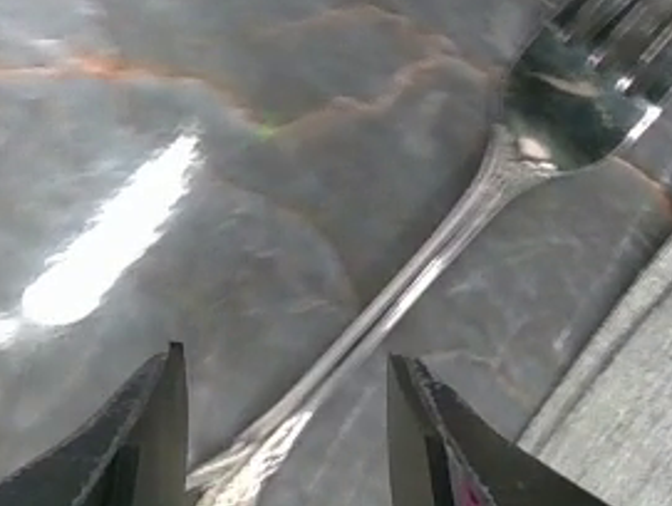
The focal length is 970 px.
Prompt: I'd like to know the distance between the spot at x=318, y=378 and the fork at x=576, y=100. (Unit: mm)
Response: around 72 mm

Prompt: What depth does the camera see the spot at x=628, y=229 at? (Unit: mm)
Response: around 184 mm

Prompt: Please verify whether the lens is less than 310 mm from the fork at x=576, y=100.
Response: yes

Prompt: Distance of the spot at x=504, y=422 from the lens? (Unit: mm)
Response: around 190 mm

Prompt: Is the gap between the camera and the spot at x=313, y=135 smaller than 400 mm?
Response: yes

Prompt: Need depth of the spot at x=336, y=226 from the camera. (Unit: mm)
Response: around 189 mm

Prompt: Under 100 mm from the camera, the spot at x=318, y=378?
Response: no

Prompt: Depth estimate for the spot at x=502, y=368, please. (Unit: mm)
Response: around 189 mm

